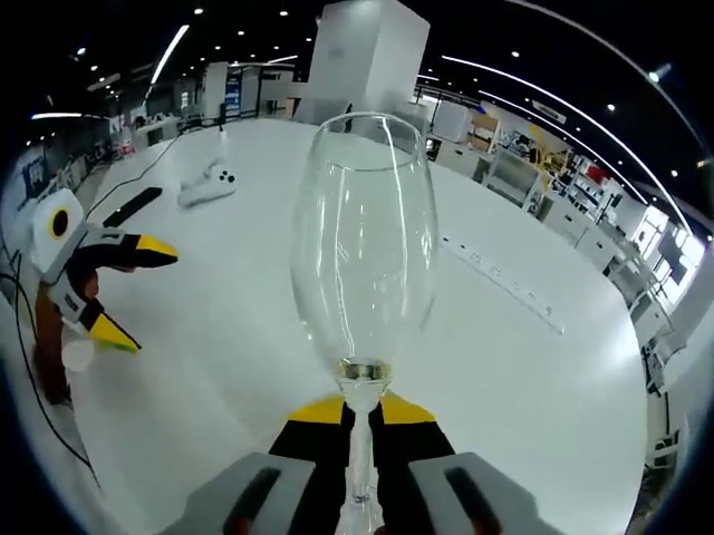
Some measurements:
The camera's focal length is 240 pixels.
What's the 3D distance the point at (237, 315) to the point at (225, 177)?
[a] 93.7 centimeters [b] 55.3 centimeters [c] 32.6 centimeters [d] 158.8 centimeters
c
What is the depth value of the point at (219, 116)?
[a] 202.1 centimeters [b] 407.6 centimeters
b
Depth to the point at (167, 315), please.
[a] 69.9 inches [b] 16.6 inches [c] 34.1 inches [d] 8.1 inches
d
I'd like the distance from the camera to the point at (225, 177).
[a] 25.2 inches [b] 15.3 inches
b
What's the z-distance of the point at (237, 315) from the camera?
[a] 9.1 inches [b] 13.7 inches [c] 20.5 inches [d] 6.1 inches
a
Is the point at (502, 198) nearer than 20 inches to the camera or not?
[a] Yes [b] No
b
